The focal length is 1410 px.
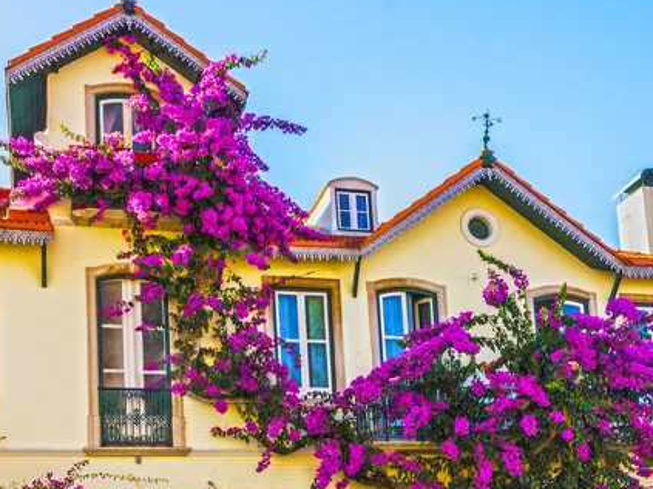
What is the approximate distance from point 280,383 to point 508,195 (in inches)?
199

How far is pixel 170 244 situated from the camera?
19.7 meters

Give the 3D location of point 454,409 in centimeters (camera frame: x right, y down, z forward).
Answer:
(176, 227, 1940)

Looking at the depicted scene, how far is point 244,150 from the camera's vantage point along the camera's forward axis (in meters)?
19.7

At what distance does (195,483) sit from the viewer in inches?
752

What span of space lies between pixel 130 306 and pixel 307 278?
280 cm

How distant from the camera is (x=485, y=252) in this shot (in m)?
21.9

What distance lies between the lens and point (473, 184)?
856 inches

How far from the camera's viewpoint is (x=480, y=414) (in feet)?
63.2

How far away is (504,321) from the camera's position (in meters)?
19.6

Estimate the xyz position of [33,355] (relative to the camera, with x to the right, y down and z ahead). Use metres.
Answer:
(-3.92, 1.48, 18.92)

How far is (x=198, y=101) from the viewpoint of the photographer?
19.8 meters

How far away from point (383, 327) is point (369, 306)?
39 centimetres

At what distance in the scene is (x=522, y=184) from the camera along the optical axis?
853 inches

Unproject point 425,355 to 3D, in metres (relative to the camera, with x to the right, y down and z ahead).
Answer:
(1.33, 1.49, 18.96)

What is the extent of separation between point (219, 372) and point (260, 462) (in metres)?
1.34

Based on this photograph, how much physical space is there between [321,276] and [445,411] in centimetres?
293

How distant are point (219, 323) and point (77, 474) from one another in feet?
9.35
